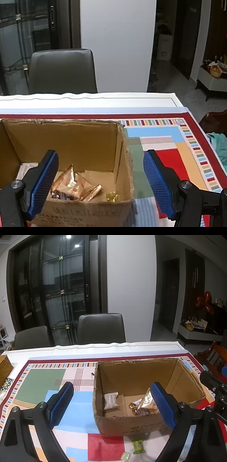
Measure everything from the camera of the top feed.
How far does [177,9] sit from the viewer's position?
2.557 meters

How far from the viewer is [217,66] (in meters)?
1.827

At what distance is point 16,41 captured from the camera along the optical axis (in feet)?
3.958

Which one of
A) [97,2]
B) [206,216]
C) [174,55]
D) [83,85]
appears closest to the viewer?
[206,216]

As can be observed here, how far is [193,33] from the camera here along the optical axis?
2.280 meters

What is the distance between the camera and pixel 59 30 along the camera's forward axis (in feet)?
3.942

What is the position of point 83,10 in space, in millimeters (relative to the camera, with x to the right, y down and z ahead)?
(-215, -779, 1029)

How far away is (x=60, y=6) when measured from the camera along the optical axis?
1.068m

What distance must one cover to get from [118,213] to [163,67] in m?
3.219

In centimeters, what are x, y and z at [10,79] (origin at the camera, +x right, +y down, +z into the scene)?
(-111.0, -35.7, 145.3)

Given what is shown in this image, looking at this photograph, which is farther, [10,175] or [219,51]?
[219,51]

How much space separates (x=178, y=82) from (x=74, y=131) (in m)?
2.570

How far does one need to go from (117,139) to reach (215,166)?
301 millimetres

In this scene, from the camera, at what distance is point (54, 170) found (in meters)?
0.103

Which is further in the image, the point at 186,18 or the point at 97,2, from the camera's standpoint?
the point at 186,18

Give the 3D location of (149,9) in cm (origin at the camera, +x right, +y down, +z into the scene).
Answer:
(29.5, -80.6, 105.5)

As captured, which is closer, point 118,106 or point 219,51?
point 118,106

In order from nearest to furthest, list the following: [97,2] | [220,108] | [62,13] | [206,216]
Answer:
[206,216]
[97,2]
[62,13]
[220,108]

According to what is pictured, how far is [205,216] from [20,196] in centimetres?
36.1

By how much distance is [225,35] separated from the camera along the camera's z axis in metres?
1.792

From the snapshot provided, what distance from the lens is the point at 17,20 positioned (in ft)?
3.558

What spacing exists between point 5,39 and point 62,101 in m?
1.221

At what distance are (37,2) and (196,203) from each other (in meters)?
1.537
